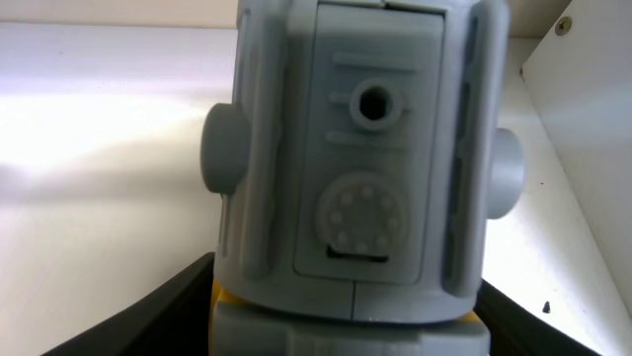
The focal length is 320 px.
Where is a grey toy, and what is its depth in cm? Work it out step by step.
Position in the image: (362, 166)
Edges: (203, 177), (522, 177)
Size in the image = 522 - 203 = 319 px
Actual size ≈ 6.0 cm
Distance = focal length · actual size / size in the image = 320 · 6.0 / 319 = 6.0 cm
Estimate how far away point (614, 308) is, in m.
0.116
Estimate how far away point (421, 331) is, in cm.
5.5
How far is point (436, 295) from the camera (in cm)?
5.6
